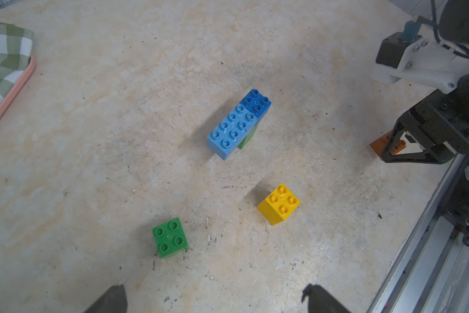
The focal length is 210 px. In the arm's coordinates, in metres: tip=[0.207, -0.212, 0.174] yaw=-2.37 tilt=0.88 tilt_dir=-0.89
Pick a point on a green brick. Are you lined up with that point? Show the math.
Green brick: at (169, 237)
Where the gripper would land if lowered vertically: (195, 277)
Gap right in the picture ≈ -0.030 m
Gap up in the picture ≈ 0.037 m
Picture right, in the arm's axes = (cos(yaw), sin(yaw)) = (cos(-2.37), sin(-2.37)) = (-0.717, -0.697)
Picture up, in the arm's axes = (-sin(yaw), cos(yaw)) = (0.697, -0.717)
Move = gap right * picture right + gap up * picture up = -0.030 * (-0.717, -0.697) + 0.037 * (0.697, -0.717) = (0.047, -0.006) m
New position = tip + move = (0.207, -0.212) + (0.047, -0.006) = (0.254, -0.218) m
Distance to move = sqrt(0.047^2 + (-0.006)^2) = 0.047 m
Lined up (within 0.02 m)? 0.047 >= 0.02, so no
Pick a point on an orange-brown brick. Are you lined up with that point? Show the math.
Orange-brown brick: at (381, 142)
Where the gripper would land if lowered vertically: (195, 277)
Gap right in the picture ≈ 0.282 m
Gap up in the picture ≈ 0.175 m
Picture right, in the arm's axes = (cos(yaw), sin(yaw)) = (cos(-2.37), sin(-2.37)) = (-0.717, -0.697)
Picture up, in the arm's axes = (-sin(yaw), cos(yaw)) = (0.697, -0.717)
Move = gap right * picture right + gap up * picture up = 0.282 * (-0.717, -0.697) + 0.175 * (0.697, -0.717) = (-0.080, -0.322) m
New position = tip + move = (0.207, -0.212) + (-0.080, -0.322) = (0.127, -0.534) m
Distance to move = sqrt((-0.080)^2 + (-0.322)^2) = 0.332 m
Lined up (within 0.02 m)? 0.332 >= 0.02, so no
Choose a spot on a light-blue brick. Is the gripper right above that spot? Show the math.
Light-blue brick: at (230, 130)
Where the gripper would land if lowered vertically: (195, 277)
Gap right in the picture ≈ 0.037 m
Gap up in the picture ≈ 0.153 m
Picture right, in the arm's axes = (cos(yaw), sin(yaw)) = (cos(-2.37), sin(-2.37)) = (-0.717, -0.697)
Picture up, in the arm's axes = (-sin(yaw), cos(yaw)) = (0.697, -0.717)
Move = gap right * picture right + gap up * picture up = 0.037 * (-0.717, -0.697) + 0.153 * (0.697, -0.717) = (0.080, -0.135) m
New position = tip + move = (0.207, -0.212) + (0.080, -0.135) = (0.287, -0.347) m
Distance to move = sqrt(0.080^2 + (-0.135)^2) = 0.157 m
Lined up (within 0.02 m)? 0.157 >= 0.02, so no
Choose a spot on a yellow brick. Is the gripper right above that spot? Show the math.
Yellow brick: at (278, 203)
Where the gripper would land if lowered vertically: (195, 277)
Gap right in the picture ≈ 0.095 m
Gap up in the picture ≈ 0.075 m
Picture right, in the arm's axes = (cos(yaw), sin(yaw)) = (cos(-2.37), sin(-2.37)) = (-0.717, -0.697)
Picture up, in the arm's axes = (-sin(yaw), cos(yaw)) = (0.697, -0.717)
Move = gap right * picture right + gap up * picture up = 0.095 * (-0.717, -0.697) + 0.075 * (0.697, -0.717) = (-0.016, -0.120) m
New position = tip + move = (0.207, -0.212) + (-0.016, -0.120) = (0.191, -0.332) m
Distance to move = sqrt((-0.016)^2 + (-0.120)^2) = 0.121 m
Lined up (within 0.02 m)? 0.121 >= 0.02, so no
